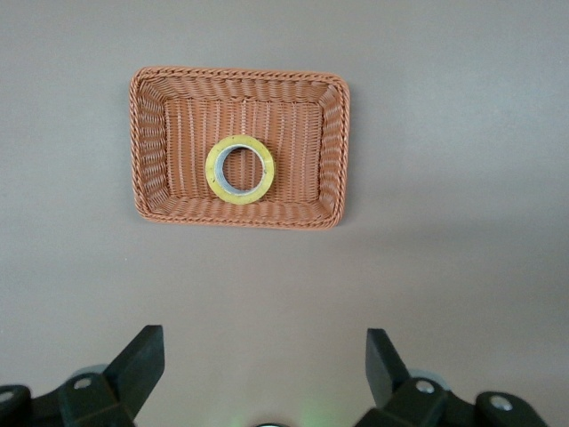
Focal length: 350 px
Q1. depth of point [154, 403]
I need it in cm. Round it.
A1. 70 centimetres.

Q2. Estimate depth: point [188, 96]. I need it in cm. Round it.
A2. 58 centimetres.

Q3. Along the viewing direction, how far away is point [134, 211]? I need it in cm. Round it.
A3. 63 centimetres.

